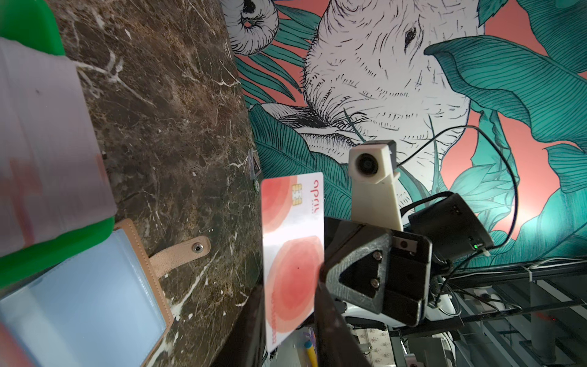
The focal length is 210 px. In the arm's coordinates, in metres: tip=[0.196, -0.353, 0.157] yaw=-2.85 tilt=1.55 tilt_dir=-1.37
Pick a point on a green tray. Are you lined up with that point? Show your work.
Green tray: pixel (58, 249)
Going straight down, the gripper lands at: (63, 333)
Offset right in the image ≈ -0.045 m
Offset up in the image ≈ 0.011 m
Image right, in the arm's axes = (cos(yaw), sin(yaw)) = (cos(-2.85), sin(-2.85)) = (-0.958, -0.287)
Image up, in the arm's axes = (-sin(yaw), cos(yaw)) = (0.287, -0.958)
Move = offset right × image right + offset up × image up = -0.045 × (-0.958, -0.287) + 0.011 × (0.287, -0.958) = (0.046, 0.002) m
Goal = tip + move = (0.196, -0.353) + (0.046, 0.002) = (0.242, -0.351) m
Length of the move = √(0.046² + 0.002²) = 0.046 m
Lined up (within 0.02 m)? 0.046 ≥ 0.02, so no
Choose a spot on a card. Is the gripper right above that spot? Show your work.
Card: pixel (292, 195)
Going straight down, the gripper lands at: (63, 333)
Offset right in the image ≈ -0.030 m, after correcting for the viewing angle (in raw pixels, the point is right of the landing spot)
Offset up in the image ≈ 0.029 m
Image right, in the arm's axes = (cos(yaw), sin(yaw)) = (cos(-2.85), sin(-2.85)) = (-0.958, -0.287)
Image up, in the arm's axes = (-sin(yaw), cos(yaw)) = (0.287, -0.958)
Move = offset right × image right + offset up × image up = -0.030 × (-0.958, -0.287) + 0.029 × (0.287, -0.958) = (0.037, -0.019) m
Goal = tip + move = (0.196, -0.353) + (0.037, -0.019) = (0.233, -0.372) m
Length of the move = √(0.037² + (-0.019)²) = 0.042 m
Lined up (within 0.02 m)? 0.042 ≥ 0.02, so no
